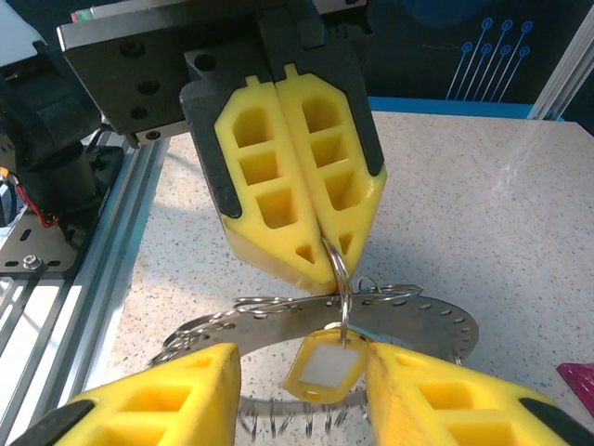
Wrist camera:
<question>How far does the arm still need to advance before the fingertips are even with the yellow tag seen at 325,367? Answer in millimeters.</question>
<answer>Roughly 16 millimeters ahead of the tips.</answer>
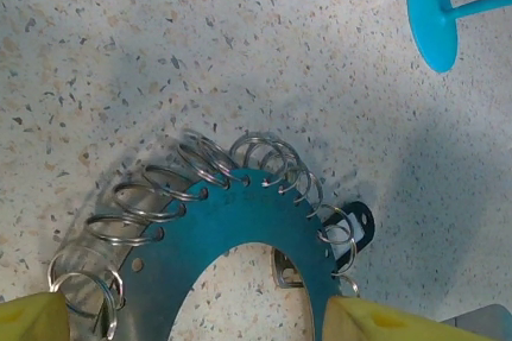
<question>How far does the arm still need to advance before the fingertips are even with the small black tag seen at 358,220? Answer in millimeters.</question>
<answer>Roughly 121 millimeters ahead of the tips.</answer>
